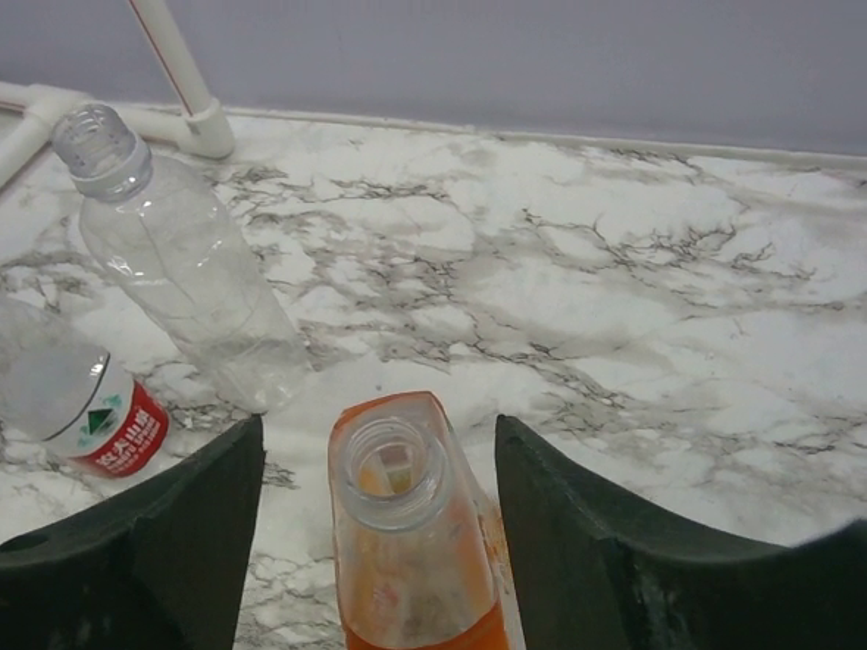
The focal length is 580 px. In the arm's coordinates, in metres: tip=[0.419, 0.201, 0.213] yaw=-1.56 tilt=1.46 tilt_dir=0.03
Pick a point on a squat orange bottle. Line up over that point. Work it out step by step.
Squat orange bottle: at (418, 590)
Spot straight below the gripper: (441, 592)
Gap right in the picture ≈ 0.004 m
Gap up in the picture ≈ -0.029 m
Picture right, in the arm's axes = (cos(yaw), sin(yaw)) = (cos(-1.56), sin(-1.56)) = (0.011, -1.000)
Picture up, in the arm's axes = (-sin(yaw), cos(yaw)) = (1.000, 0.011)
Move = gap right × picture right + gap up × picture up = 0.004 × (0.011, -1.000) + (-0.029) × (1.000, 0.011) = (-0.029, -0.004) m
Goal = tip + move = (0.419, 0.201) + (-0.029, -0.004) = (0.390, 0.197) m
Distance to move = √((-0.029)² + (-0.004)²) = 0.029 m
Lined up before the move (within 0.02 m)? 0.029 ≥ 0.02, so no
